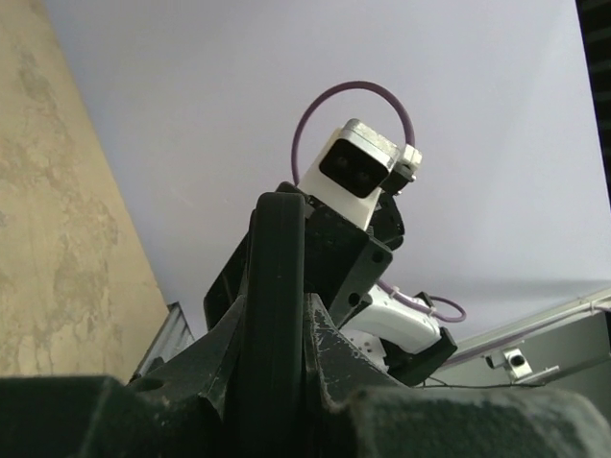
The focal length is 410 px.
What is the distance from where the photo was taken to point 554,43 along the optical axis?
787 millimetres

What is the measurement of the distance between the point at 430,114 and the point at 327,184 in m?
0.57

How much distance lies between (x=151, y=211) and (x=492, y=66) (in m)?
0.70

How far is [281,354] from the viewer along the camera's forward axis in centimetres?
7.8

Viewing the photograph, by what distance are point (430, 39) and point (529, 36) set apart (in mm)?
193

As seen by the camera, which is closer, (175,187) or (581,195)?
(175,187)

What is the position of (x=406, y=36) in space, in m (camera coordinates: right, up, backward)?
(0.187, 0.356, -0.762)

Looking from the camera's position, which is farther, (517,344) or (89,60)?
(517,344)

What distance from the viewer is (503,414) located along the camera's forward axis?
0.03 meters

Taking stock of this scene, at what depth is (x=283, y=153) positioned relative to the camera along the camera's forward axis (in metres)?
0.78

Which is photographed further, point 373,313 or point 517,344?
point 517,344

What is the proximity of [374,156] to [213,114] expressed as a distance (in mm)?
555

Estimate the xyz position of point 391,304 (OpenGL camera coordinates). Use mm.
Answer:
(103, -91, -497)

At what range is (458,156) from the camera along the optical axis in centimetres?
81.4

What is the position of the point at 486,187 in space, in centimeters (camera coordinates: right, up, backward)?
(36.4, 8.3, -83.0)

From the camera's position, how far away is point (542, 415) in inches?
1.31

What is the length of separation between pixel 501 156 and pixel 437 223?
0.18m

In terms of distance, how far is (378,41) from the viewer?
760 mm

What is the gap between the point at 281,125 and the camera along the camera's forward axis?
77.2cm

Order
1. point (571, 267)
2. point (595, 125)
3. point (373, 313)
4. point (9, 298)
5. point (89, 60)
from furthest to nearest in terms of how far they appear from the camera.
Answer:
point (571, 267)
point (595, 125)
point (89, 60)
point (373, 313)
point (9, 298)

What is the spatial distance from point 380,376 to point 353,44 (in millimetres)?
779

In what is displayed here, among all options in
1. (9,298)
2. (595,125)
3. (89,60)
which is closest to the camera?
(9,298)

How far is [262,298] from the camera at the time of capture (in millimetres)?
85
